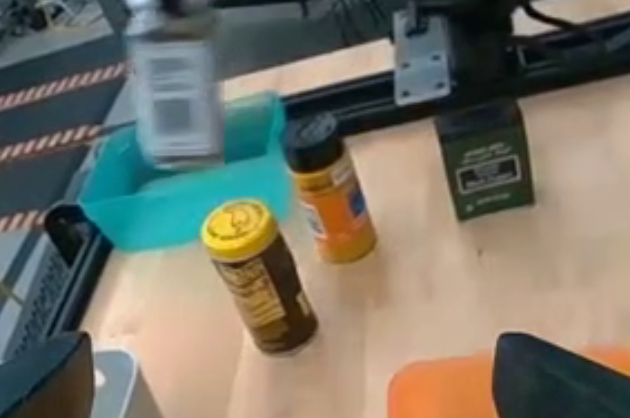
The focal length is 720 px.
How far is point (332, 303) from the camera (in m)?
0.535
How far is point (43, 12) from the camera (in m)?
4.286
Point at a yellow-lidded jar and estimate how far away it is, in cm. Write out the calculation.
Pixel: (241, 239)
Edges: (232, 290), (292, 261)
Size in the image = √((292 − 232)² + (290 − 261)²) = 67 px
Physical size ≈ 4.4 cm
Depth = focal length × physical size / size in the image = 720 × 4.4 / 67 = 47.3 cm
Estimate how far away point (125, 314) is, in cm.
61.5
